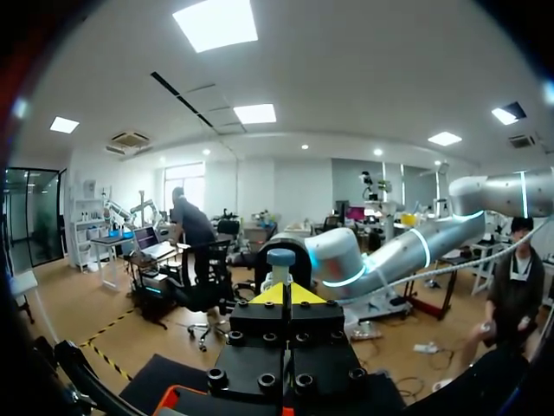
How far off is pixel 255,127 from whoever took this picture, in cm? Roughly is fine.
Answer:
Approximately 310 centimeters.
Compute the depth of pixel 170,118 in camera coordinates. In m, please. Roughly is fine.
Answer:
Approximately 2.19 meters.
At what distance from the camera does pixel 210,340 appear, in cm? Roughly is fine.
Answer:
Approximately 131 centimeters.
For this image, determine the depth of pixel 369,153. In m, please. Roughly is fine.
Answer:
Approximately 4.22 meters.
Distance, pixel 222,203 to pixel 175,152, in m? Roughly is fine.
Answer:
Approximately 1.94 meters.
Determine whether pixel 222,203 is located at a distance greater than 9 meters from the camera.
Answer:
No.
